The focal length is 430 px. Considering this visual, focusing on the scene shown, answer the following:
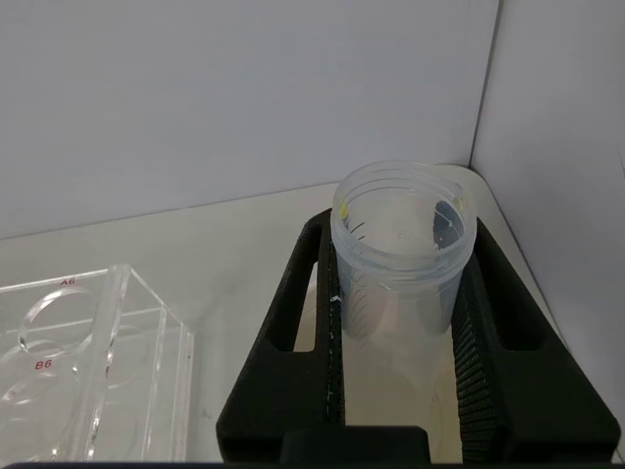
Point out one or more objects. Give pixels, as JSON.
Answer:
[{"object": "empty clear tube", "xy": [402, 253]}]

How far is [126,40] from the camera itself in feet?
0.702

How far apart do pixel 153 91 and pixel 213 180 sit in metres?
0.070

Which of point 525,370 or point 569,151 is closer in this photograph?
point 525,370

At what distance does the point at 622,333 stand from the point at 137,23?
10.01 inches

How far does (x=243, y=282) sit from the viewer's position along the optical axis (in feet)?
0.867

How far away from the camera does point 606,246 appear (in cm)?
16.0

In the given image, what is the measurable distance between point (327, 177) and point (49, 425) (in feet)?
0.665

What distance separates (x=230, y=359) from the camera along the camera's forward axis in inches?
9.23

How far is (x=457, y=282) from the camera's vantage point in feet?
0.317

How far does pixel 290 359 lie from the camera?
8.0 centimetres

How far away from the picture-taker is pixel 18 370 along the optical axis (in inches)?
7.27

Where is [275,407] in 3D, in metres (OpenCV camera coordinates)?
(-0.006, 0.029, 0.071)

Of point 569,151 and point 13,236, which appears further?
point 13,236

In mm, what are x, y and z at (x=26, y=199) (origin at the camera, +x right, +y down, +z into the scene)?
(-180, -22, 288)

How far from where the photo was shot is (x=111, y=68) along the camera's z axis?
0.224 metres

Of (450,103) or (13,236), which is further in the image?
(13,236)

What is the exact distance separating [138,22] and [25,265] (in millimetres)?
185
